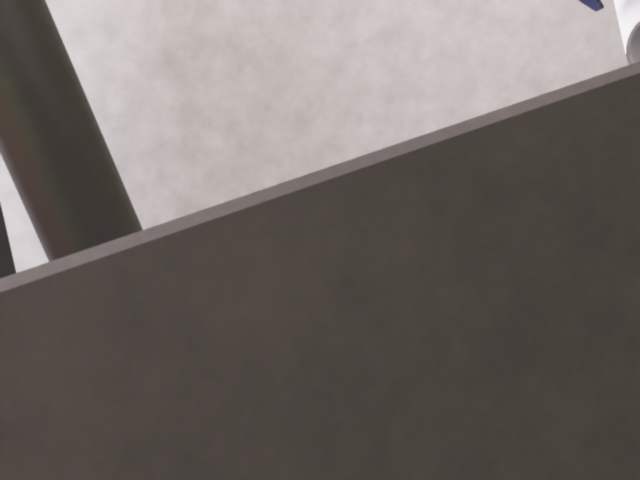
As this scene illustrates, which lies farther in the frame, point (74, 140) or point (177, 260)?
point (74, 140)

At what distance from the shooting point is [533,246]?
1.04m

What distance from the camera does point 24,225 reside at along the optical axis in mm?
4061

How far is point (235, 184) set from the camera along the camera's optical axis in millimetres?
4190

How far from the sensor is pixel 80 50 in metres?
4.02

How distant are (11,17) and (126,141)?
273.3 centimetres

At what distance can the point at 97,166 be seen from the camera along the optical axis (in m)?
1.42

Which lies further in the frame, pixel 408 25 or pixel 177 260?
pixel 408 25

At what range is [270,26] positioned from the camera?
4141 mm

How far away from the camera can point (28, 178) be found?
1.41 m

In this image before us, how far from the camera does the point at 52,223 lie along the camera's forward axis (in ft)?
4.67

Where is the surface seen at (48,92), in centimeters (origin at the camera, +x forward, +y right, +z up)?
(138.9, -18.8, 10.2)

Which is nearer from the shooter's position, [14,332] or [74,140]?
[14,332]

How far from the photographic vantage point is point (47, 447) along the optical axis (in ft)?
2.95

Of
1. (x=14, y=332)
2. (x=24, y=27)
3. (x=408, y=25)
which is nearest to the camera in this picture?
(x=14, y=332)

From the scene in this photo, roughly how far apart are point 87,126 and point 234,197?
278.3 centimetres

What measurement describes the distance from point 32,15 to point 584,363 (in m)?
0.51

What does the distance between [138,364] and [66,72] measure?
1.704 ft

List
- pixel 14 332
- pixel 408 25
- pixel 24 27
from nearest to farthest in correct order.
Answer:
1. pixel 14 332
2. pixel 24 27
3. pixel 408 25

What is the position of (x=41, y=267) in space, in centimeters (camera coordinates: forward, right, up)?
(90.3, -12.5, -1.2)

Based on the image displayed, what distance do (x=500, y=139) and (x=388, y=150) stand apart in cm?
6.2

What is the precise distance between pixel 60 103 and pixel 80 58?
2661 millimetres

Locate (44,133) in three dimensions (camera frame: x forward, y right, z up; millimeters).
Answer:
(1394, -191, 74)
